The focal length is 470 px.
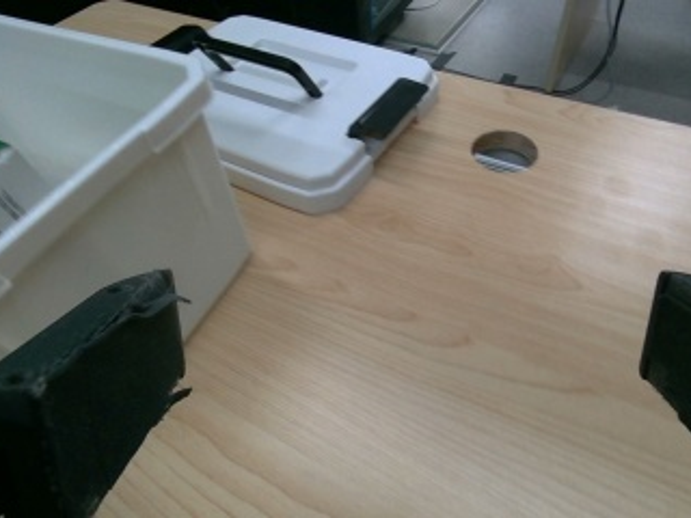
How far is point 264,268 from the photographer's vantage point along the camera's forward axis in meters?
0.30

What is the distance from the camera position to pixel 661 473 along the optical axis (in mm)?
201

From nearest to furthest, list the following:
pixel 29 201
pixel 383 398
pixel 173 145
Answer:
pixel 29 201 → pixel 173 145 → pixel 383 398

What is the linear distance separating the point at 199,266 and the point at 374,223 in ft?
0.39

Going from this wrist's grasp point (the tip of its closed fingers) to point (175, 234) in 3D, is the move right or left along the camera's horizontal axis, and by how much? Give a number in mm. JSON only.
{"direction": "left", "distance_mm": 97}

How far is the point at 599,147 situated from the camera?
338 mm

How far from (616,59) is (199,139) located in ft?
5.70

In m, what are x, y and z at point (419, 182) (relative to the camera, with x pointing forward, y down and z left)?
(0.336, -0.055, -0.054)

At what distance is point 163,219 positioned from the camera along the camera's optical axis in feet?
0.72

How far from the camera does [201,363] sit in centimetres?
26.4

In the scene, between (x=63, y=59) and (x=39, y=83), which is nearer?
(x=63, y=59)

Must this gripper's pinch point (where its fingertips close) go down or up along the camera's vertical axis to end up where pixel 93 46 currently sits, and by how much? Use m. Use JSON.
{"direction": "up", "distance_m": 0.114}

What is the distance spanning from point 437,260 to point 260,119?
0.568 feet

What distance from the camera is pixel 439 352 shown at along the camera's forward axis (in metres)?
0.25

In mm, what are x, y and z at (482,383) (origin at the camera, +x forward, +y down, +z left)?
(238, 64, -71)

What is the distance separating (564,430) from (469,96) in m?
0.28

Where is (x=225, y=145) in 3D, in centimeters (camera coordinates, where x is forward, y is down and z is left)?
(34.2, -8.1, 8.5)

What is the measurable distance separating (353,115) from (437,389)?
209 mm

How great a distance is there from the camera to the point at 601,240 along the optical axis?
0.28 meters

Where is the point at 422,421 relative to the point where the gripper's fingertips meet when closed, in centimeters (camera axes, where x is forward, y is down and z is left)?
(11.8, 7.4, -2.3)

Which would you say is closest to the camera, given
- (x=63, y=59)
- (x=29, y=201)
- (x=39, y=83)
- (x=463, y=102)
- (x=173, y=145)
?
(x=29, y=201)

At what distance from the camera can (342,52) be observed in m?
0.41

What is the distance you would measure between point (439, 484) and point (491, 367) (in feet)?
0.21

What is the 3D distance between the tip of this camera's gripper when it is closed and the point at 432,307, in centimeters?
16.3

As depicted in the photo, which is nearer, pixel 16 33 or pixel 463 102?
pixel 16 33

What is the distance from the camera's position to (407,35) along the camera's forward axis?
1.72 meters
